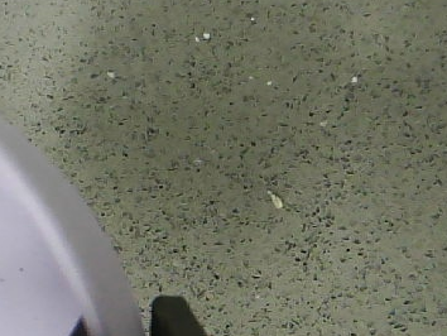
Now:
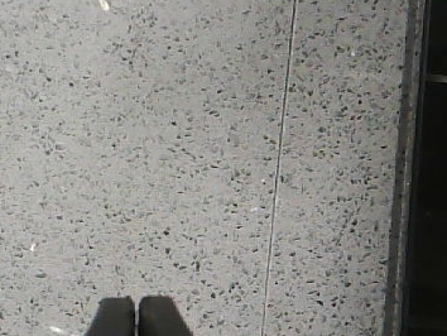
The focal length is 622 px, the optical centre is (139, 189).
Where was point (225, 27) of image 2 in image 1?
[411, 230]
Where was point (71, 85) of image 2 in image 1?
[240, 284]
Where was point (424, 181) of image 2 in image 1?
out of view
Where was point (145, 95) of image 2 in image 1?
[321, 301]
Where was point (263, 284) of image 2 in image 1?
out of view
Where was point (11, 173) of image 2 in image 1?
out of view
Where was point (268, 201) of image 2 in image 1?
out of view
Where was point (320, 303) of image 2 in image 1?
out of view
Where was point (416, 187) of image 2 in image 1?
out of view
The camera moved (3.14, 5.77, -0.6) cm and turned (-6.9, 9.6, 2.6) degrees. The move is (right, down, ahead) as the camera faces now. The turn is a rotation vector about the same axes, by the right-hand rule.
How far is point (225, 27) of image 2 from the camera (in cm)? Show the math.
In image 1: (411, 230)
Lens distortion: small
Without the rotation = (411, 230) rotated by (6.9, -9.6, -2.6) degrees = (294, 145)
Shift in y = 145 - 27 = 118 px
Pixels from centre = 145 - 189 = -44 px
Depth = (focal length · move down - pixels from centre · move ahead) / shift = (622 · 5.77 - (-44) · (-0.6)) / 118 = (3588.94 - 26.4) / 118 = 3562.54 / 118 = 30.2 cm
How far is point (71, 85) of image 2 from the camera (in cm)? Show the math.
In image 1: (240, 284)
Lens distortion: small
Without the rotation = (240, 284) rotated by (6.9, -9.6, -2.6) degrees = (137, 205)
Shift in y = 205 - 85 = 120 px
Pixels from centre = 205 - 189 = 16 px
Depth = (focal length · move down - pixels from centre · move ahead) / shift = (622 · 5.77 - 16 · (-0.6)) / 120 = (3588.94 - (-9.6)) / 120 = 3598.54 / 120 = 30.0 cm
